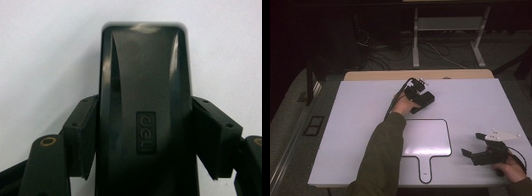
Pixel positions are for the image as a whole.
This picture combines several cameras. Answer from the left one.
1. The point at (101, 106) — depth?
I'd estimate 7.9 centimetres.
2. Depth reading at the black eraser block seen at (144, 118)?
I'd say 7.8 centimetres.
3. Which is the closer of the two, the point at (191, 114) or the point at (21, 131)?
Should be the point at (191, 114).
